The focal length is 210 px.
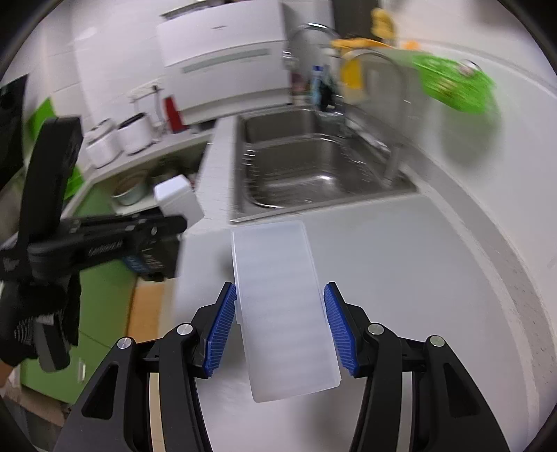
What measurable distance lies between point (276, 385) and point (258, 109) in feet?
3.52

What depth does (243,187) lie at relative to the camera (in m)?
0.46

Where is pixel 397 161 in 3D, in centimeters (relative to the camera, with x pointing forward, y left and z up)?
(38.1, -24.5, 15.8)

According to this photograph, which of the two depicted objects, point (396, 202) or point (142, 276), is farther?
point (142, 276)

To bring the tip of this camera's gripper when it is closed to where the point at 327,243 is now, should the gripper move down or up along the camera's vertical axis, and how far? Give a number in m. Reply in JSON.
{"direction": "up", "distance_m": 0.026}

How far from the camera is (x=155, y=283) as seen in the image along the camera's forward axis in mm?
1299

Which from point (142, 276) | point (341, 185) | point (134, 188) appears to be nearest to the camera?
point (341, 185)

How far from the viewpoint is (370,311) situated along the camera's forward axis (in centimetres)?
24.6

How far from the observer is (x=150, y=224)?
0.15 meters

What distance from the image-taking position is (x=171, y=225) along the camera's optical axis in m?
0.18

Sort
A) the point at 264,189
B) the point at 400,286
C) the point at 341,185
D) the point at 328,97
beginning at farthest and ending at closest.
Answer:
the point at 328,97, the point at 264,189, the point at 341,185, the point at 400,286

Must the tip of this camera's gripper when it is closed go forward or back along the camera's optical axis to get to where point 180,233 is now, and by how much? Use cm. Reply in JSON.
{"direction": "forward", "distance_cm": 6.1}

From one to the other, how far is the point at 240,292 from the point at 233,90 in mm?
984

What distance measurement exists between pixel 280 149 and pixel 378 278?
506 millimetres

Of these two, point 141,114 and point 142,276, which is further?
point 142,276

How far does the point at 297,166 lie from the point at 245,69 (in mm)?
543

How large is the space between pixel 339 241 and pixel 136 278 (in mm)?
1556

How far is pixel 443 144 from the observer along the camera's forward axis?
1.071ft

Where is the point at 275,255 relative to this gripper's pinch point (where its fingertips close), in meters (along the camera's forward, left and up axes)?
(0.010, 0.004, 0.024)

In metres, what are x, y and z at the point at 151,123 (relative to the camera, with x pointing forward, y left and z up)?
(0.946, 0.751, 0.658)

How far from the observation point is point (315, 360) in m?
0.10

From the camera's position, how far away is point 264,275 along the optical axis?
0.430 feet

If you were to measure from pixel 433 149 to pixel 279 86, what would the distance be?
75.3 centimetres

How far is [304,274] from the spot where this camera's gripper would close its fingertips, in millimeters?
19

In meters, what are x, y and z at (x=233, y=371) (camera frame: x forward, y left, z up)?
(0.213, 0.056, -0.159)

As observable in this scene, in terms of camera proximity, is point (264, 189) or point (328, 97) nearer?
point (264, 189)

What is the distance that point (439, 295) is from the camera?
239 millimetres
